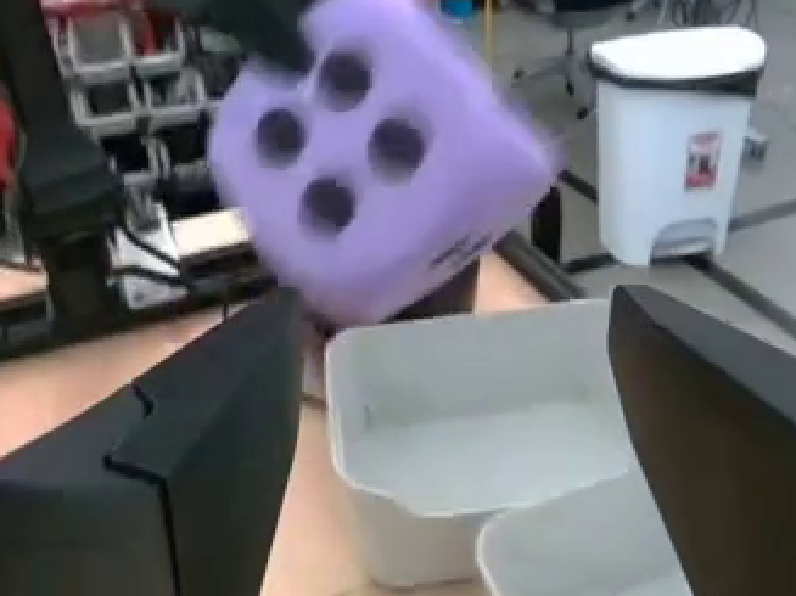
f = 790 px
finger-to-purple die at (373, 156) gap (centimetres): 11.4
